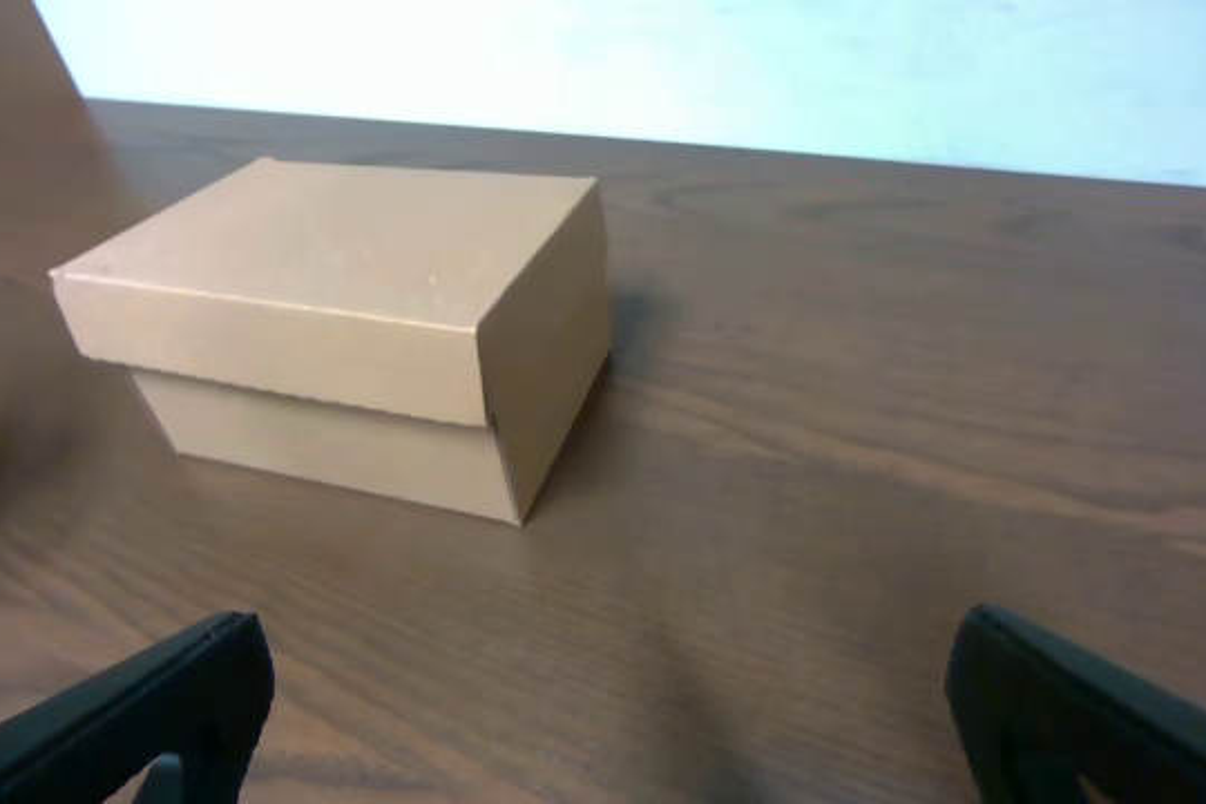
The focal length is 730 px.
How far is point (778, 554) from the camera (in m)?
0.289
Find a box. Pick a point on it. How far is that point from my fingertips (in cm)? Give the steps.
Where the fingertips would meet: at (599, 665), depth ≈ 9.5 cm
Box: at (351, 320), depth ≈ 25.3 cm
Ahead = object depth − fingertip depth = 25.3 − 9.5 = 15.8 cm
Right of the fingertips ≈ -8.7 cm
Down from the fingertips ≈ -6.2 cm
Distance = √(ahead² + right² + down²) = √(15.8² + (-8.7)² + (-6.2)²) = 19.1 cm
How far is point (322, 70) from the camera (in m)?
0.738
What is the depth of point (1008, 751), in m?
0.081
